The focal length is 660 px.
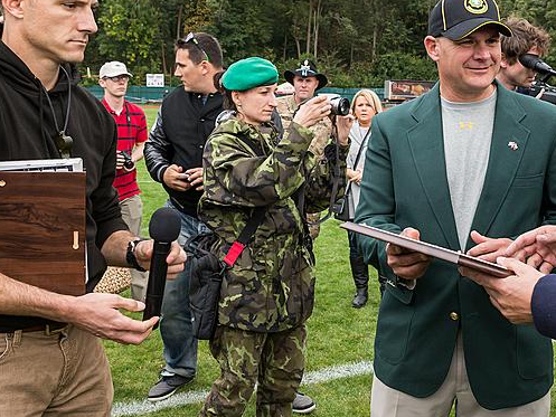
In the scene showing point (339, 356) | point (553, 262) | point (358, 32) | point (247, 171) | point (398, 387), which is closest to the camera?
point (553, 262)

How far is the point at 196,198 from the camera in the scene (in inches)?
225

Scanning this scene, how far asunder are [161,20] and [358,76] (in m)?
18.3

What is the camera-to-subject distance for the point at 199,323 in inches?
158

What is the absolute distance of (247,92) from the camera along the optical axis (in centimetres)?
410

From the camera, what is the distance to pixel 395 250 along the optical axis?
259 centimetres

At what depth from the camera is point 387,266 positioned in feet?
9.30

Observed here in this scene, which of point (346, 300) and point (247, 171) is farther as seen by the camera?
point (346, 300)

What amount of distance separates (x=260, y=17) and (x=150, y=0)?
9993 millimetres

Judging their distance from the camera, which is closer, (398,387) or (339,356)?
(398,387)

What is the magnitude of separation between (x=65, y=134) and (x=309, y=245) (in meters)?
2.06

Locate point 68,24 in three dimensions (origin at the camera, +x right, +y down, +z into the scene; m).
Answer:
(-0.79, -0.71, 2.59)

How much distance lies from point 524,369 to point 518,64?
8.86 ft

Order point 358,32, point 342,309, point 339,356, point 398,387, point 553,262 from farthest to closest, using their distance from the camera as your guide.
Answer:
1. point 358,32
2. point 342,309
3. point 339,356
4. point 398,387
5. point 553,262

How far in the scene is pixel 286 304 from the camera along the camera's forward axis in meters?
4.03

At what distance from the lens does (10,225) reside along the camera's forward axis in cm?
238

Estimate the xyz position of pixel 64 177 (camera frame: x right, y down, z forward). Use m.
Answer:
(-0.72, -0.11, 2.36)

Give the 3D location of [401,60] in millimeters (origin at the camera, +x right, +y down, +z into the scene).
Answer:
(11121, -13399, 58049)

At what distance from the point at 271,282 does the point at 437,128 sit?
1557 mm

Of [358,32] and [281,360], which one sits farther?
[358,32]

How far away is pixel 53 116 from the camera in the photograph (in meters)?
2.66

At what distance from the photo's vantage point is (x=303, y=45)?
6362 cm

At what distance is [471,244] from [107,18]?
58.1 meters
